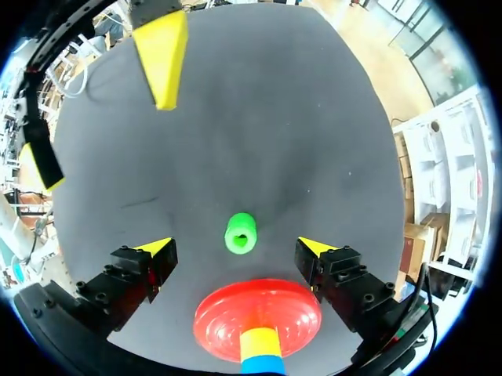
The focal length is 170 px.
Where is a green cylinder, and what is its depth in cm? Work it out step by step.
Position in the image: (241, 232)
Edges: (224, 233), (256, 233)
Apparent span = 256 - 224 = 32 px
Physical span ≈ 2.3 cm
Depth = focal length * physical span / apparent span = 170 * 2.3 / 32 = 12.2 cm
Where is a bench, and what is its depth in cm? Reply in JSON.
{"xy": [314, 117], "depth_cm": 16.4}
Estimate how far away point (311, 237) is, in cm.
16.0
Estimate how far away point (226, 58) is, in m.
0.17
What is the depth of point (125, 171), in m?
0.17
